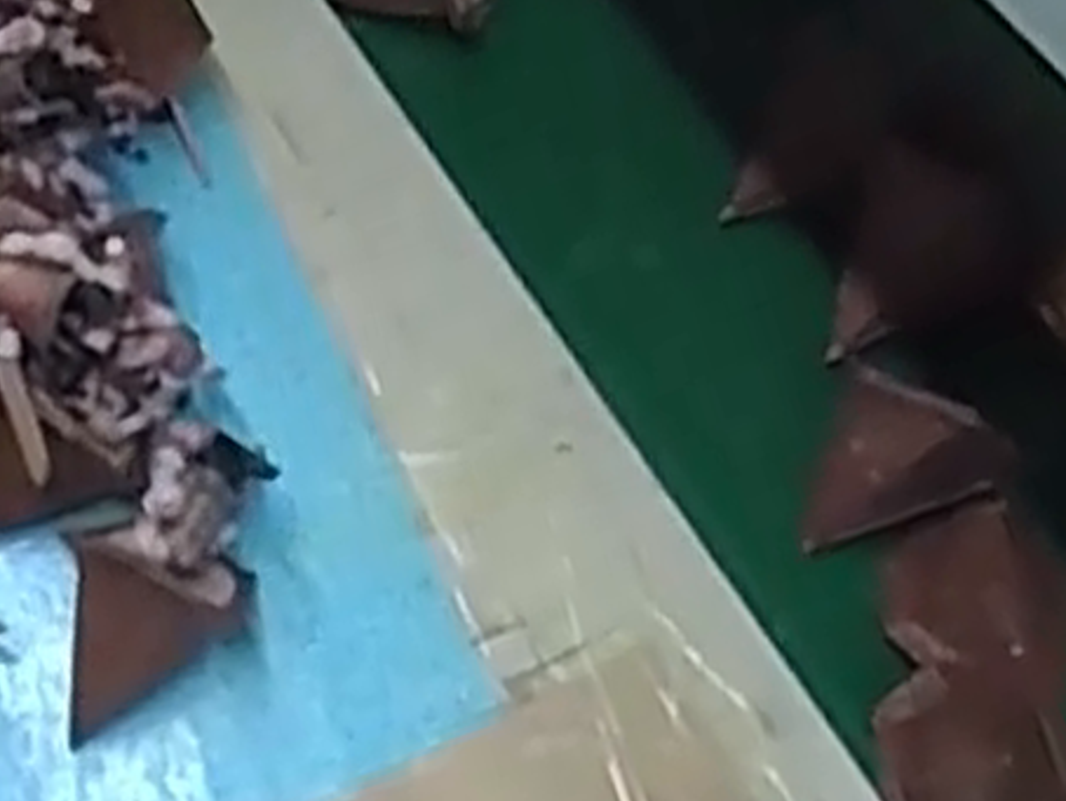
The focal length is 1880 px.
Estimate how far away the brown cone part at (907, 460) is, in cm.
61.6
